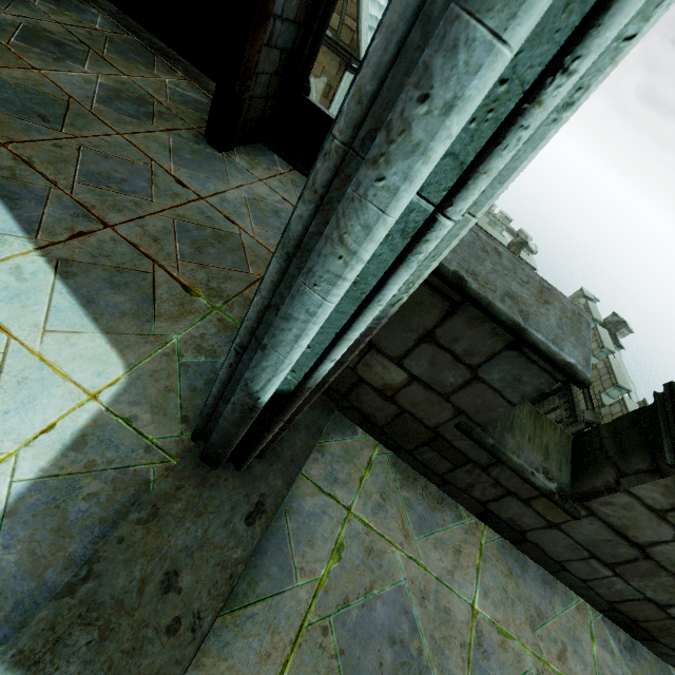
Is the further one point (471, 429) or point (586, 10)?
point (471, 429)

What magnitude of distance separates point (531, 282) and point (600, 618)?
10.4ft

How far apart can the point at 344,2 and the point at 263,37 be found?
45.0ft

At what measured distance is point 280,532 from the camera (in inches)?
86.4

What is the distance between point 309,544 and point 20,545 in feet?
4.97

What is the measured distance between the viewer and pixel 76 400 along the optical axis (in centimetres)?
209

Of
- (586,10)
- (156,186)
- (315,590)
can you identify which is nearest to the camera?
(586,10)

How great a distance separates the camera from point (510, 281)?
2.13m

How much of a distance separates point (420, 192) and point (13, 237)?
3134 millimetres

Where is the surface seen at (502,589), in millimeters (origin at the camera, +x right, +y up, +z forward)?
(1333, -2031, 2725)

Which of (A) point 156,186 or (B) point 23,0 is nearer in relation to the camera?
(A) point 156,186

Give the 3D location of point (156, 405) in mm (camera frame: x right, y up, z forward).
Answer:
(-1233, -464, 2301)

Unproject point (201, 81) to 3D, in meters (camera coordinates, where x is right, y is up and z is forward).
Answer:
(-2.35, 4.43, 5.84)

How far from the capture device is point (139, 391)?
7.55 ft

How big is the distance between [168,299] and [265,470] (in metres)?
1.65

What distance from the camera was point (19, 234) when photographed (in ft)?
8.45

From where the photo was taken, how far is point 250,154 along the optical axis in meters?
5.19

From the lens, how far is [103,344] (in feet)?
7.81

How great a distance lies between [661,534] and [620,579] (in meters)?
0.73

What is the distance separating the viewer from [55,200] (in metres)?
2.92

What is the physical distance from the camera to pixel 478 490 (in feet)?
9.32

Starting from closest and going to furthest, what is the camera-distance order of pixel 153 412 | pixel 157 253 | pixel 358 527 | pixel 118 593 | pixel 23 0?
pixel 118 593 → pixel 153 412 → pixel 358 527 → pixel 157 253 → pixel 23 0

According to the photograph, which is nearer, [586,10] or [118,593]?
[586,10]
